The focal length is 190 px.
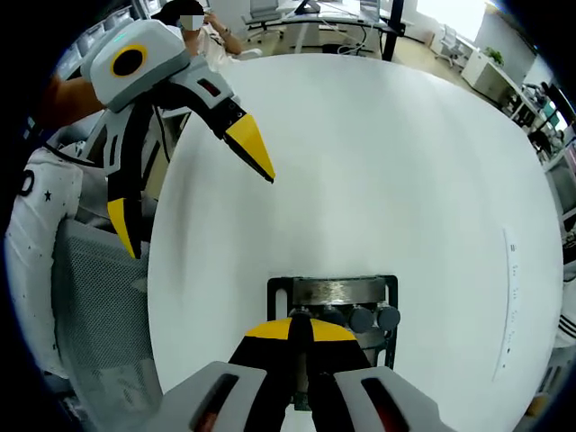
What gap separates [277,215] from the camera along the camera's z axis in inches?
8.47

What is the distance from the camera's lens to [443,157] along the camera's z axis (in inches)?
8.78

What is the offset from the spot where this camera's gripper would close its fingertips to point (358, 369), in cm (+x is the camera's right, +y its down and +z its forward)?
(2.0, -0.7, -6.9)

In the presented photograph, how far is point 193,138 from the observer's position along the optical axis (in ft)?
0.865

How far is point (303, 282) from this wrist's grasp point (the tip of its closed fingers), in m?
0.032

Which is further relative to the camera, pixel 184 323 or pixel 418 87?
pixel 418 87

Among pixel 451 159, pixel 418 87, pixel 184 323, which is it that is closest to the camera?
pixel 184 323

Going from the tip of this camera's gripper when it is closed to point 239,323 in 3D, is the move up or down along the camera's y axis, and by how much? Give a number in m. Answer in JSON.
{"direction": "down", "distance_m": 0.044}

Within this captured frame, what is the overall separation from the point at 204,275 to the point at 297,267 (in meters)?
0.110

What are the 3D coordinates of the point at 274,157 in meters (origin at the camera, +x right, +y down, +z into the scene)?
(-0.028, -0.091, 0.237)

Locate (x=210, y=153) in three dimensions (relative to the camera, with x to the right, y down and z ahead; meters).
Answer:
(-0.129, -0.111, 0.249)

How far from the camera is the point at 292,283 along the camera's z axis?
0.189 metres

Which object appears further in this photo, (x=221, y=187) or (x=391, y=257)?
(x=221, y=187)

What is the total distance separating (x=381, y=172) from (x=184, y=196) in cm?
26.7

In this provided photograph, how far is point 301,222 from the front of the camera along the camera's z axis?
0.692 feet

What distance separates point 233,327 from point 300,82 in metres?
0.407

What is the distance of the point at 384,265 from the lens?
0.628 ft

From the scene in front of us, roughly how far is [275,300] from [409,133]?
0.305m

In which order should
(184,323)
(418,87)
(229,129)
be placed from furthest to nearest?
(418,87) → (184,323) → (229,129)

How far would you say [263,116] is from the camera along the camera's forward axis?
0.261 metres

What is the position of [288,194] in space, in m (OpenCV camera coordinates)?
(-0.009, -0.039, 0.221)

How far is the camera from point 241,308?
190 millimetres

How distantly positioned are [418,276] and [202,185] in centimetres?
29.7

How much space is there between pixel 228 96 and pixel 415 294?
263 millimetres

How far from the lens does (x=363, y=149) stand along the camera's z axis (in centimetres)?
23.2

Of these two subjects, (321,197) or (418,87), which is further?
(418,87)

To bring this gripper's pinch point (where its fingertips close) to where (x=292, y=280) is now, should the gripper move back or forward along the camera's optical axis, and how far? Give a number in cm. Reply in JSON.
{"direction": "forward", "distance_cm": 6.5}
